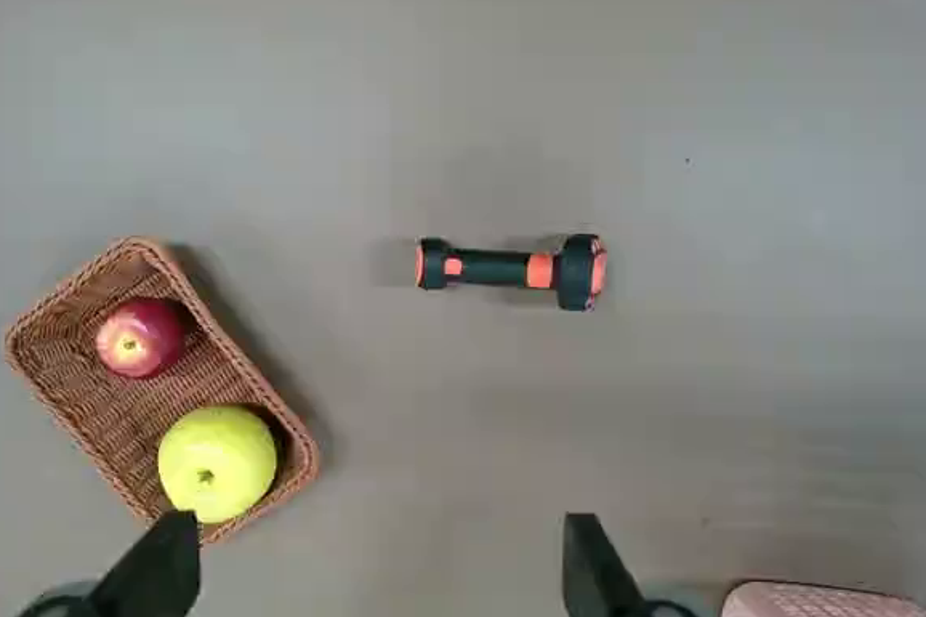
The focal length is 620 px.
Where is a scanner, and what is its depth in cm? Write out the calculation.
Location: (510, 266)
Opposite edges: (415, 273), (604, 273)
Apparent span = 604 - 415 = 189 px
Actual span ≈ 17.3 cm
Depth = focal length · actual span / apparent span = 620 · 17.3 / 189 = 56.8 cm
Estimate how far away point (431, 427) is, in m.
0.674
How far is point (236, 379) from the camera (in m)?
0.657
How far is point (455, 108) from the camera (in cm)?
62.0
